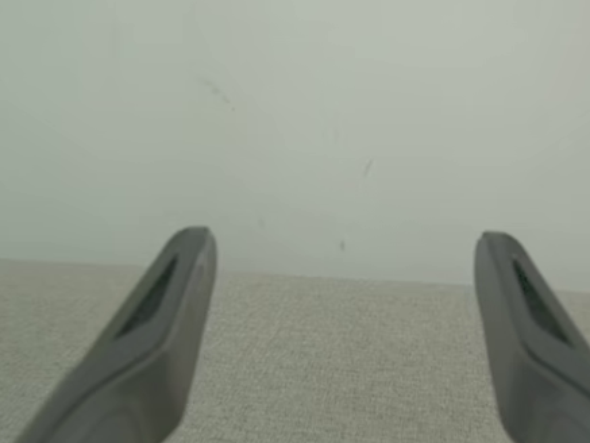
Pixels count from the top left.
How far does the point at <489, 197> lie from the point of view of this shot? 66.3 cm
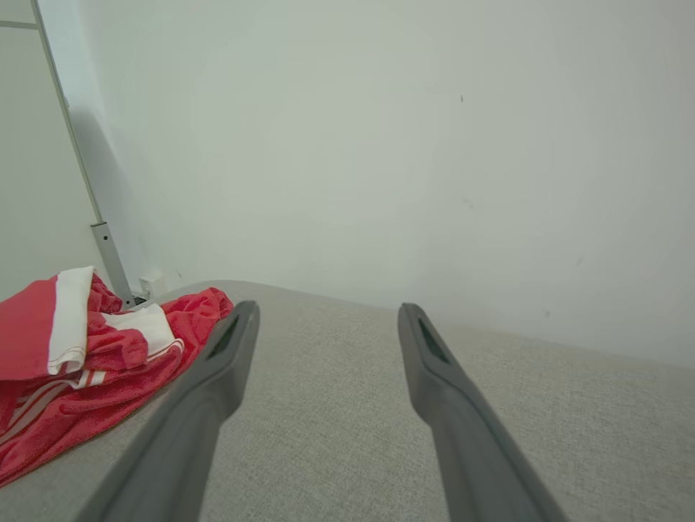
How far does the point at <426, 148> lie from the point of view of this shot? 57.6 cm
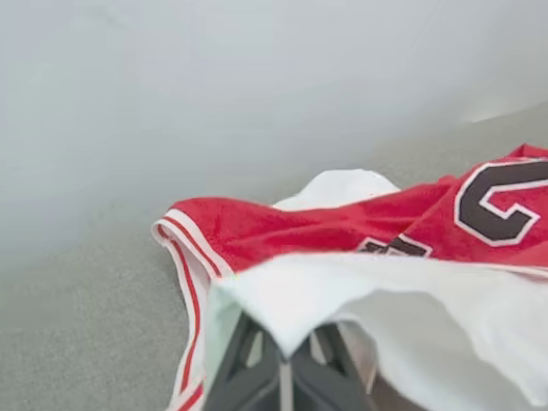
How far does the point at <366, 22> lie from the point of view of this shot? 63.1 cm
